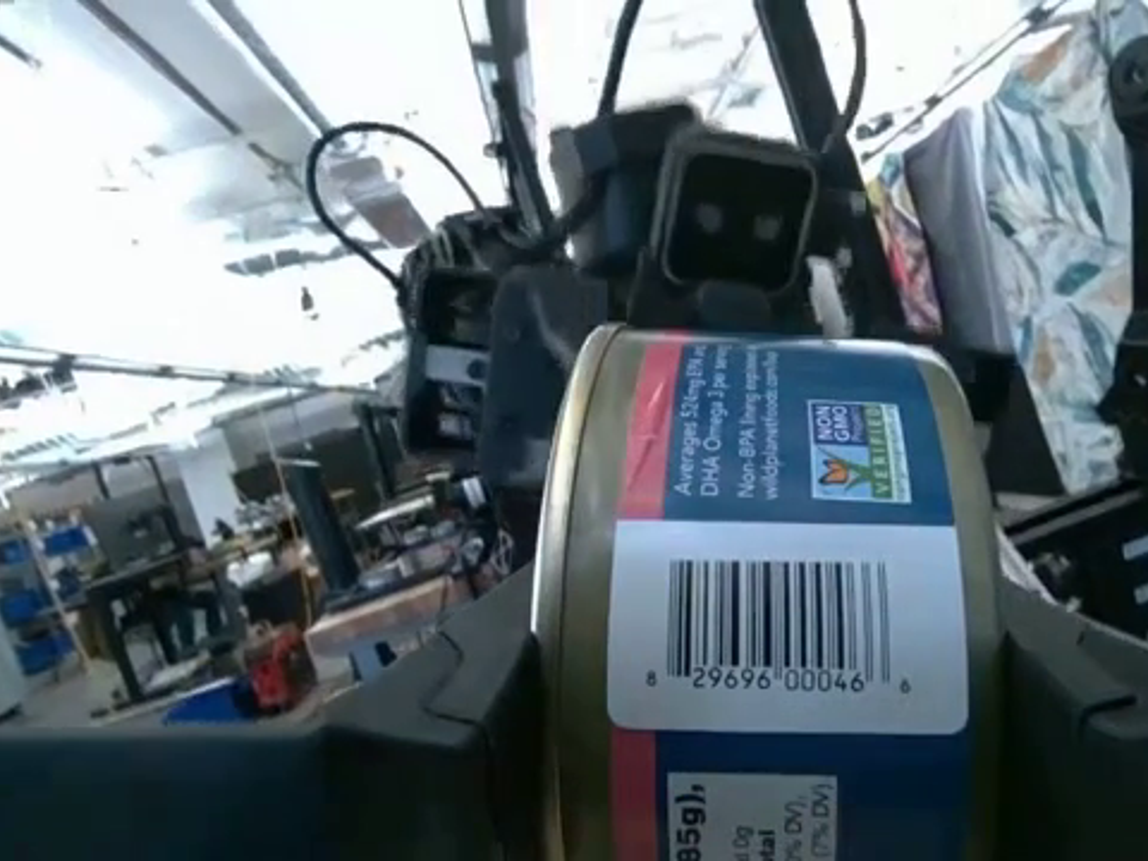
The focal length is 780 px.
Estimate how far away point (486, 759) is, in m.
0.063
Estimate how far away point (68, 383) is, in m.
4.837
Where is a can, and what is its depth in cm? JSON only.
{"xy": [768, 618], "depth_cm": 7.3}
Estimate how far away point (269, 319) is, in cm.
504.8
